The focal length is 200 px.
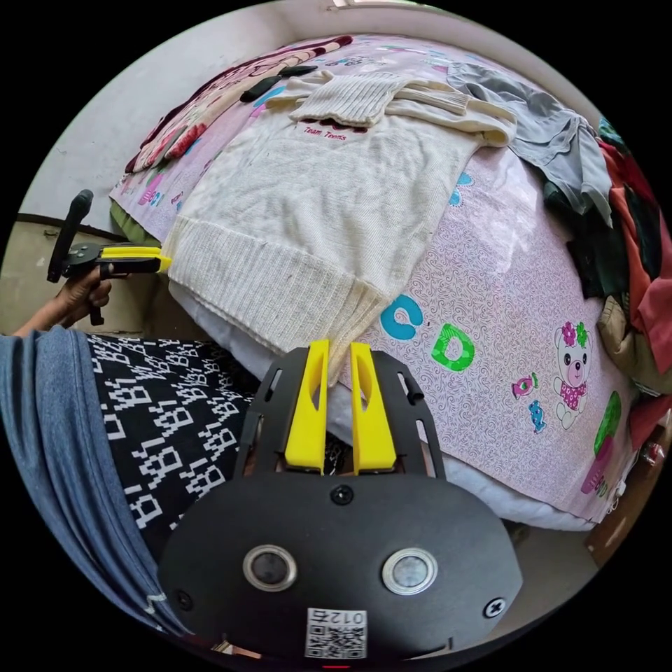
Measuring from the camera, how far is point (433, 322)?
207mm

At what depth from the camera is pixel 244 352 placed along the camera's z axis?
268mm

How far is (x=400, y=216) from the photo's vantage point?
0.214m

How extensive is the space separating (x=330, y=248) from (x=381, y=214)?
3.27 inches

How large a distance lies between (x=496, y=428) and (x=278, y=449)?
260 millimetres

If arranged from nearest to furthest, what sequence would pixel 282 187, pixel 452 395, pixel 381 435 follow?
1. pixel 381 435
2. pixel 452 395
3. pixel 282 187

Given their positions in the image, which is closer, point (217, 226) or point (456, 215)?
point (456, 215)

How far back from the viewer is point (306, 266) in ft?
0.730

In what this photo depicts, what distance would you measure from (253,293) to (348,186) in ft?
0.665

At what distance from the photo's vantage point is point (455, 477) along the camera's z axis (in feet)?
0.616

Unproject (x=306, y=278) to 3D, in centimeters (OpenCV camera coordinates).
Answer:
(-3.7, -7.5, 22.3)

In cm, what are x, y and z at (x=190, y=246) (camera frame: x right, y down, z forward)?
(-25.7, -16.6, 26.1)

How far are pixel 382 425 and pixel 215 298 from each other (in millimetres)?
288

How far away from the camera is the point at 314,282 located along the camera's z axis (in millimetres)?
221

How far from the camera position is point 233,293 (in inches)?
9.73

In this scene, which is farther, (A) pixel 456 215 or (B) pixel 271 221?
(B) pixel 271 221

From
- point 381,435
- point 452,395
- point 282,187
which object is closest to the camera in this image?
point 381,435

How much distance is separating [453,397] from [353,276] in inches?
7.05

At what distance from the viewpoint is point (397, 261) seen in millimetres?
209

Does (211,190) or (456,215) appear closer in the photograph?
(456,215)

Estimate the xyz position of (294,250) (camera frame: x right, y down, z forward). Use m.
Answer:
(-0.054, -0.114, 0.226)

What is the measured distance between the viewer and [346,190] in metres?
0.228

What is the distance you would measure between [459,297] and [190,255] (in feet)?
1.355
